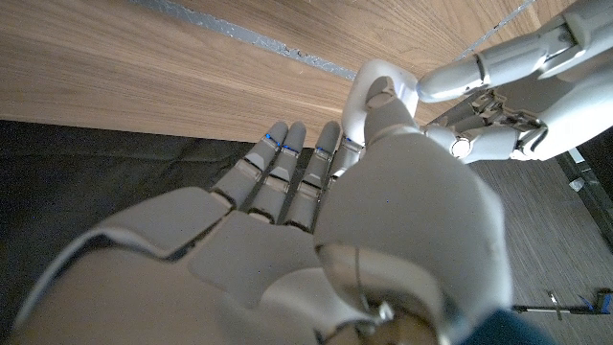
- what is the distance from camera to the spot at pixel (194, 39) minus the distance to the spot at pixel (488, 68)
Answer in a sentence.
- Measured from the camera, the spot at pixel (194, 39) sits behind the spot at pixel (488, 68) by 179 mm.
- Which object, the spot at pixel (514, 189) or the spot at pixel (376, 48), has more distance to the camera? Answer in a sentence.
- Between the spot at pixel (514, 189) and the spot at pixel (376, 48), the more distant from the lens is the spot at pixel (514, 189).
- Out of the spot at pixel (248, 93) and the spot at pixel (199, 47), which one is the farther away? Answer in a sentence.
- Looking at the spot at pixel (248, 93) and the spot at pixel (199, 47), the one further back is the spot at pixel (248, 93).
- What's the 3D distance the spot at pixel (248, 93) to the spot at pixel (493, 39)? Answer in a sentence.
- Going straight from the spot at pixel (248, 93) to the spot at pixel (493, 39) covers 521 mm.
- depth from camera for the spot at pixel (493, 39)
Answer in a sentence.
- The depth of the spot at pixel (493, 39) is 448 mm.
